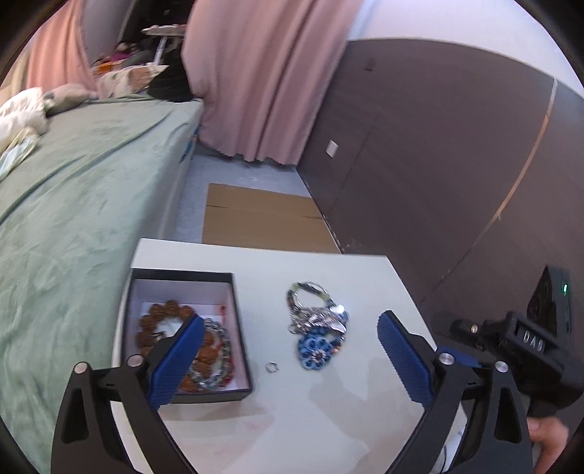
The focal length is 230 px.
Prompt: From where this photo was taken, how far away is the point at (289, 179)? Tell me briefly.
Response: Maybe 64.3 inches.

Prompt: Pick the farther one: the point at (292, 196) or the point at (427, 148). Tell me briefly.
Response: The point at (292, 196), it's more distant.

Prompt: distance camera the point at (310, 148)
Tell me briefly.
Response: It's about 61.9 inches away.

